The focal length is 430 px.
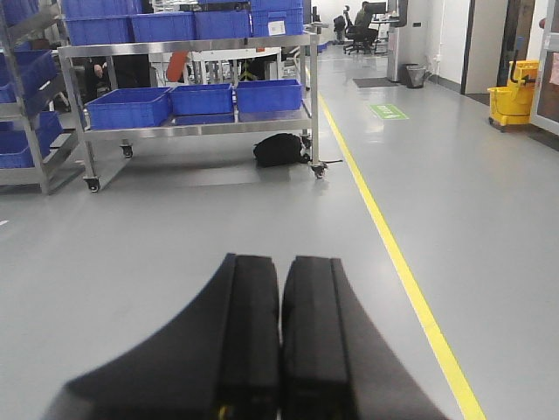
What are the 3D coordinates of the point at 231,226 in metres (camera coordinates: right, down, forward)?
(-0.196, 0.174, 2.148)

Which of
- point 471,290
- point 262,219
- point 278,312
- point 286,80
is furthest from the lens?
point 286,80

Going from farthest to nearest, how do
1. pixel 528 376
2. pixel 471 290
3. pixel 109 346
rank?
pixel 471 290 > pixel 109 346 > pixel 528 376

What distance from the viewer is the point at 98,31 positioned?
2.395m

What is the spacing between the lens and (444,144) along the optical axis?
3238 mm

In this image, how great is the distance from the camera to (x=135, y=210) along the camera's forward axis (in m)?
2.384

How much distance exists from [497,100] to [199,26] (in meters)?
2.594

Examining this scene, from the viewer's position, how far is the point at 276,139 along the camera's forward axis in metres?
2.951

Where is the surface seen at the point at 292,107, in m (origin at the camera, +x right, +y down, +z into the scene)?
(0.140, -0.563, 2.905)

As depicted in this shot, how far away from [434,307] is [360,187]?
110.4cm

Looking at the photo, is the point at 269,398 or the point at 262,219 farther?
the point at 262,219

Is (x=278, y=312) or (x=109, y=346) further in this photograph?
(x=109, y=346)

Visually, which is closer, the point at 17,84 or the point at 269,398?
the point at 269,398

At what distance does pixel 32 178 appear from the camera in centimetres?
260.9

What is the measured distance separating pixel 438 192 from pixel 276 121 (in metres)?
1.012

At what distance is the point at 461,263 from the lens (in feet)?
5.834

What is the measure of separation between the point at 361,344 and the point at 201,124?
2.575 m

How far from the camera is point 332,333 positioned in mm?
84

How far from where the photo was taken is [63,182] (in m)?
2.844

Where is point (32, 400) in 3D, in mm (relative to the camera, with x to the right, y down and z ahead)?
(-677, 592, 1235)

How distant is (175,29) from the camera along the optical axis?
2439mm

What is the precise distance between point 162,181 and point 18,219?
2.682 feet

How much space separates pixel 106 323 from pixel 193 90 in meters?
1.890
